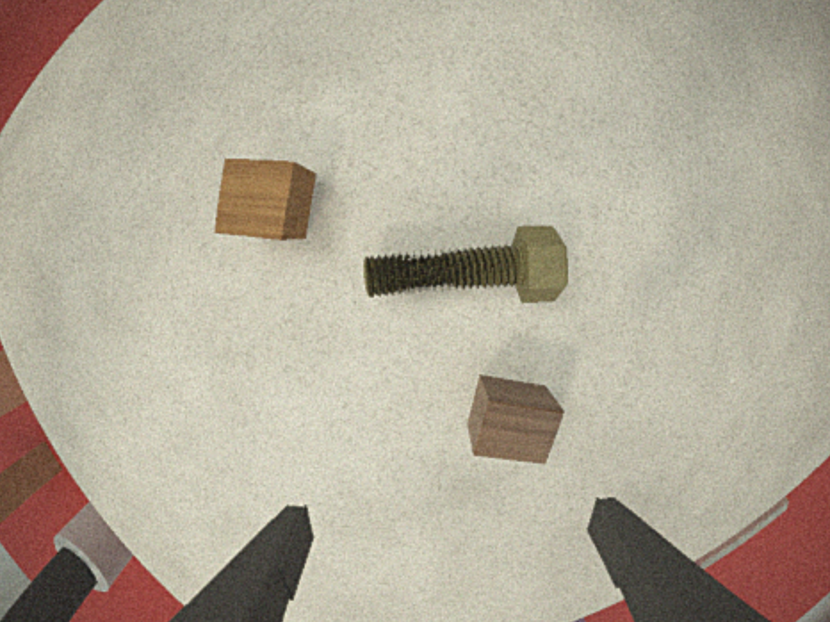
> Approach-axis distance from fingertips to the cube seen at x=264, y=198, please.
2.2 in.
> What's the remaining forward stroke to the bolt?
2.6 in.
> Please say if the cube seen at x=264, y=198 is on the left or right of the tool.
Left.
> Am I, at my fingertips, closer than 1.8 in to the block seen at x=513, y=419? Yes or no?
No.
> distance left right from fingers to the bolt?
Right: 0.5 in.
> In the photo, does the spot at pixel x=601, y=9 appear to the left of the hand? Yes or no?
No.
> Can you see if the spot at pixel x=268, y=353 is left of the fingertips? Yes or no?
Yes.
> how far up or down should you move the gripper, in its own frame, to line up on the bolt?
Up: 3.1 in.
